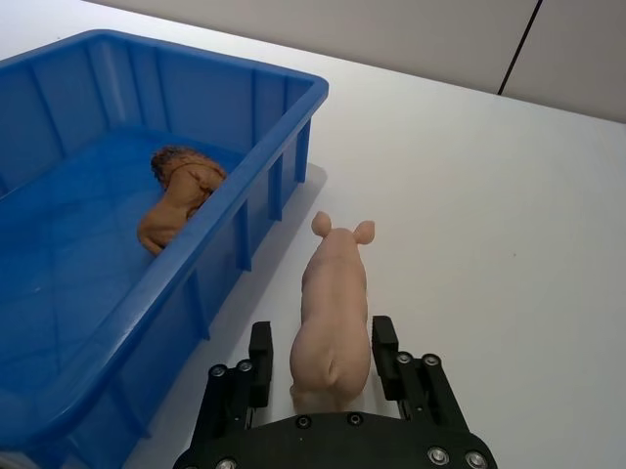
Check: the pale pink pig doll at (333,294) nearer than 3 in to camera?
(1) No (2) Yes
(1) No
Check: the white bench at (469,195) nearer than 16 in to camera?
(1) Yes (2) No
(1) Yes
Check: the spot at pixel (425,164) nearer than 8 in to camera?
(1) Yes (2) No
(2) No
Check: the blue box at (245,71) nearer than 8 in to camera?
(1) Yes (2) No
(2) No
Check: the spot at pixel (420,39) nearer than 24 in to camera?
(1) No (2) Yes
(2) Yes
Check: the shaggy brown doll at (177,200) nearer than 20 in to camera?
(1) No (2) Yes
(2) Yes
